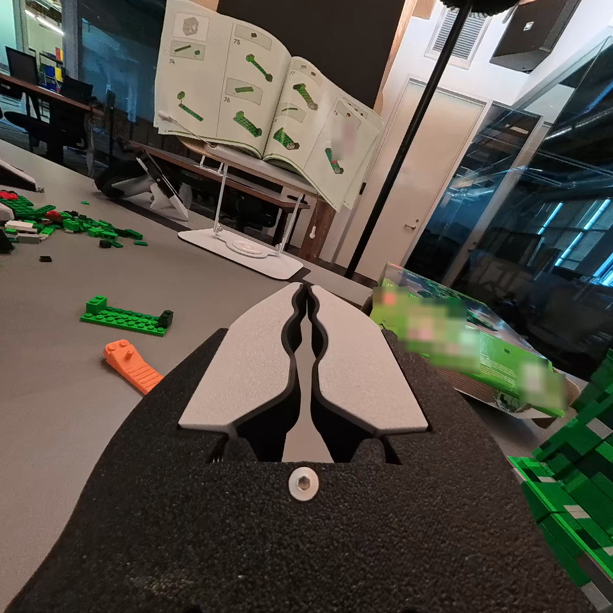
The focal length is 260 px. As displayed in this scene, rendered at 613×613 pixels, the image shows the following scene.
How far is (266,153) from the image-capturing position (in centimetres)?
42.3

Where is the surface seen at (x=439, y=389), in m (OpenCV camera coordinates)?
(0.038, 0.023, 0.073)

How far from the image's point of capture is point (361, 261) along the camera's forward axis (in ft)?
12.654

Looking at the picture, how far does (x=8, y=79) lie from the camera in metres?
2.095

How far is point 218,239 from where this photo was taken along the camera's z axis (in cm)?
53.1

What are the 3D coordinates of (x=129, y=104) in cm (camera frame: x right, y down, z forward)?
(-284.7, -324.1, 412.8)

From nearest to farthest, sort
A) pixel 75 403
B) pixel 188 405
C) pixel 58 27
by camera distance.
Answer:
1. pixel 188 405
2. pixel 75 403
3. pixel 58 27

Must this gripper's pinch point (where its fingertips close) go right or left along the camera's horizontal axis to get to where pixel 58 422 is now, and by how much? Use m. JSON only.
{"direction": "left", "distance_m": 0.138}

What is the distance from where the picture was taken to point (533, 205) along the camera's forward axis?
12.059ft

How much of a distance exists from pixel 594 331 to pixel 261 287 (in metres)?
3.890

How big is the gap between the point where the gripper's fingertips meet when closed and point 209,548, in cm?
11.4

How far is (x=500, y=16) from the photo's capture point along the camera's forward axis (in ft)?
8.684

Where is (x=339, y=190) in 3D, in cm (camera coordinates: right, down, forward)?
(6.0, -21.1, 46.9)

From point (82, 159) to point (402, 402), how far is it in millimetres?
4931

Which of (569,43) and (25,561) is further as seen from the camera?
(569,43)

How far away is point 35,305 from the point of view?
0.213 m

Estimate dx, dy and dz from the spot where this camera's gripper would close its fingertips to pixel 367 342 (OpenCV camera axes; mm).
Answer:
(21, 22, -55)

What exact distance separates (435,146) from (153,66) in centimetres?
426.6

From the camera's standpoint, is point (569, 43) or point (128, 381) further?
point (569, 43)

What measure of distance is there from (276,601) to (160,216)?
0.630m

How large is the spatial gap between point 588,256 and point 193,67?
193.70 inches

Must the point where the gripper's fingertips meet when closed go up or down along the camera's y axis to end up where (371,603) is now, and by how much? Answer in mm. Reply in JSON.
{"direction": "down", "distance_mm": 52}

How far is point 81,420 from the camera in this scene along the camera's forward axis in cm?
14.9

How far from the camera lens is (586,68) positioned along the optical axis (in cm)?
198.4

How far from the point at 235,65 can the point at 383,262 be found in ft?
11.937

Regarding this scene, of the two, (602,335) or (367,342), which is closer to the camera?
(367,342)

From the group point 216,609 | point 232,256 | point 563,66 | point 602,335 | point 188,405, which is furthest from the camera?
point 602,335
